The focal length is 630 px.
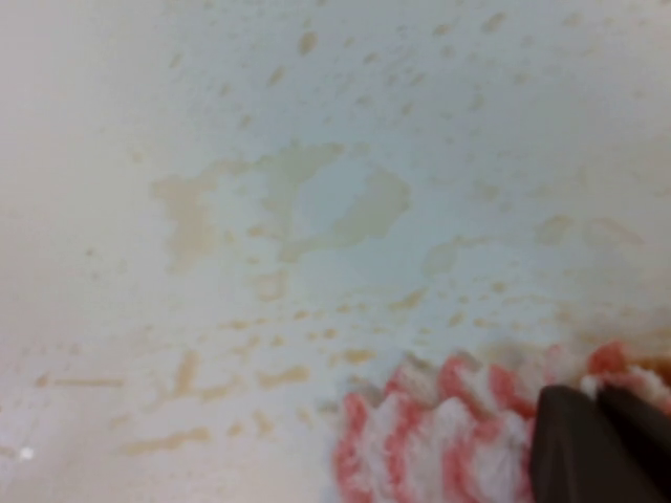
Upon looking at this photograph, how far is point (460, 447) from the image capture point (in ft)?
0.412

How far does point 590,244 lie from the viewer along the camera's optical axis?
0.128 metres

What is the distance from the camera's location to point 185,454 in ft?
0.498

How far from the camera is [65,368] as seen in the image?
0.166 m

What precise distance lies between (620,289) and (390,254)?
4.7cm

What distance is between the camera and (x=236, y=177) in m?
0.157

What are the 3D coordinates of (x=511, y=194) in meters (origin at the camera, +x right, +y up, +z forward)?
(0.039, 0.014, 0.134)

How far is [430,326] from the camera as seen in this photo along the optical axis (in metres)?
0.137

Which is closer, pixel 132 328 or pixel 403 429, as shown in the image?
pixel 403 429

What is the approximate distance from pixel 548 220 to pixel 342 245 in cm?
4.5

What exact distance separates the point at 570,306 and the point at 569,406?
29 millimetres

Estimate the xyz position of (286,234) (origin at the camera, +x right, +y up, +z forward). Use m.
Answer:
(-0.010, 0.006, 0.150)

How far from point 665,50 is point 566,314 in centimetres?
5.6

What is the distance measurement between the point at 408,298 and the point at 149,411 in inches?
2.76

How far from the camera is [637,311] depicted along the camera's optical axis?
0.123m

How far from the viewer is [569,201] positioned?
130 millimetres

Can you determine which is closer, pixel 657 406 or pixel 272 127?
pixel 657 406

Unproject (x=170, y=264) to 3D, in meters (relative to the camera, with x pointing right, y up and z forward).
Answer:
(-0.040, -0.001, 0.160)

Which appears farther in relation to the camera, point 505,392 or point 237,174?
point 237,174

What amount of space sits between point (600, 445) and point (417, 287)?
2.16 inches

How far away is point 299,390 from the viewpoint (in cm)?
14.4
